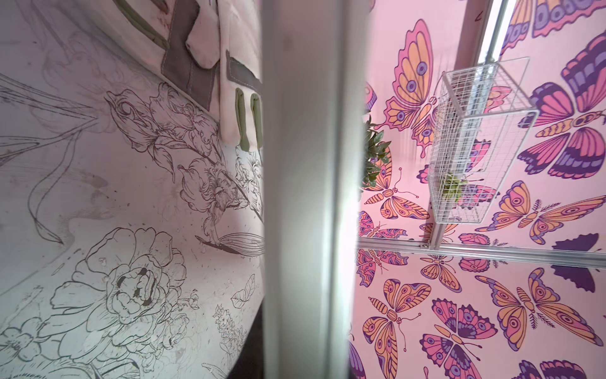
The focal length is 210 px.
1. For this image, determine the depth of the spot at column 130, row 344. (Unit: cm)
18.3 cm.
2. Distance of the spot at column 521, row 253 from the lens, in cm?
74.0 cm.
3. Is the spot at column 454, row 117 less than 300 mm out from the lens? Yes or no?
No.
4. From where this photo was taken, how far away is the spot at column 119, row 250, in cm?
17.7 cm.
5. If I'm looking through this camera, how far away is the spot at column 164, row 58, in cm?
21.1 cm.
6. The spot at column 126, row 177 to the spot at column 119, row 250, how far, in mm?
58 mm.
